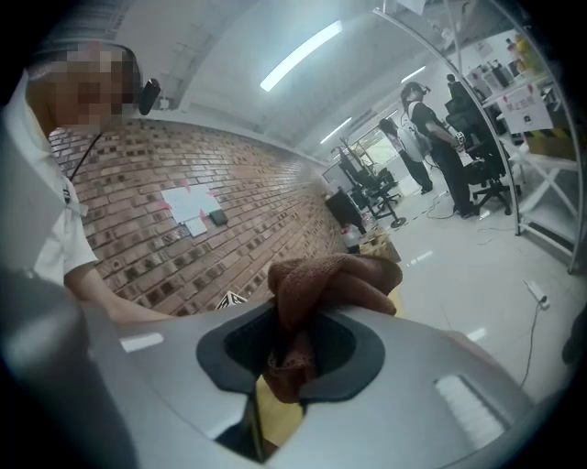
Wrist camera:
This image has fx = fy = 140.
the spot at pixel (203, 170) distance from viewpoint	3 ft.
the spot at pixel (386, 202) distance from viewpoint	7 ft.
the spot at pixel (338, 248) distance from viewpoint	6 ft.
